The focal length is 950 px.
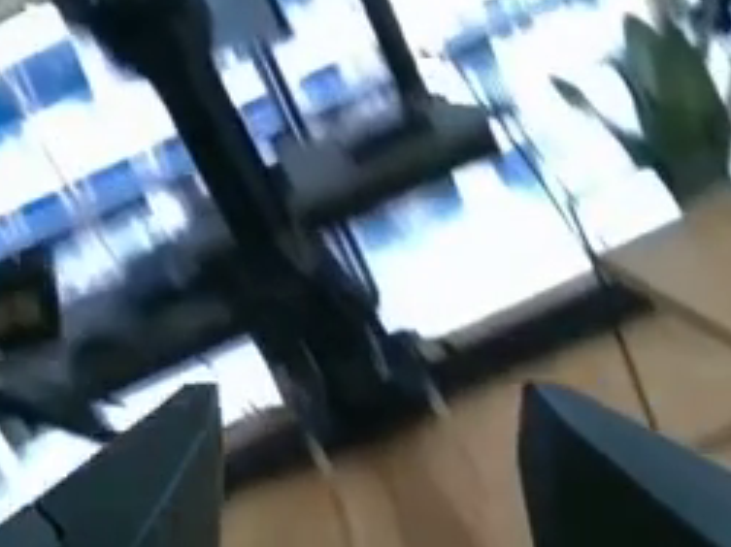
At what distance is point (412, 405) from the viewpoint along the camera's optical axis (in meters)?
0.794

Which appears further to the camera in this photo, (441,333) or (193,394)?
(441,333)

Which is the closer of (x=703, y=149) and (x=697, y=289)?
(x=697, y=289)

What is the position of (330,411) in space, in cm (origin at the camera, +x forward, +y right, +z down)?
(79.8, -3.1, 11.6)

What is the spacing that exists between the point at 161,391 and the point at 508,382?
49.6 cm

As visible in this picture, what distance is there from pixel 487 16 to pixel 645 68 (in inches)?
113.96

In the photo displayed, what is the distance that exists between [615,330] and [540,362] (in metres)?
0.067

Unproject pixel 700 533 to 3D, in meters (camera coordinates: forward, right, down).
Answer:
(0.071, 0.024, 0.019)

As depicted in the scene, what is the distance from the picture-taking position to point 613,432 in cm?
9.2

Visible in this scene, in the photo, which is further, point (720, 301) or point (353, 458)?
point (353, 458)

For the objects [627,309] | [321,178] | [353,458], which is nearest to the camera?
[353,458]

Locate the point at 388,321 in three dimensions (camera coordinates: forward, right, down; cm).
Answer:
(80.9, 1.8, 4.1)

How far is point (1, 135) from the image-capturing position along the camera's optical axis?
9.098 ft

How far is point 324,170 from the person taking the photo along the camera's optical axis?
46.57 inches

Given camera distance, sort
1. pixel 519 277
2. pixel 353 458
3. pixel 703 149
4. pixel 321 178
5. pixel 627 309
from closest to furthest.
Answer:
pixel 703 149 < pixel 353 458 < pixel 627 309 < pixel 519 277 < pixel 321 178

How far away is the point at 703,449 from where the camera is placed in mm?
593

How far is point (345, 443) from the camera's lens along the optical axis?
2.598 ft

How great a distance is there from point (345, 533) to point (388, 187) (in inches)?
21.92

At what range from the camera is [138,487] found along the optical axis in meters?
0.076

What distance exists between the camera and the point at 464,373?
81.3cm

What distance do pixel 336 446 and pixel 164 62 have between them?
34.0 centimetres

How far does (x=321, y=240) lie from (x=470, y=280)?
25.3 centimetres

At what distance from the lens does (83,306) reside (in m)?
1.320
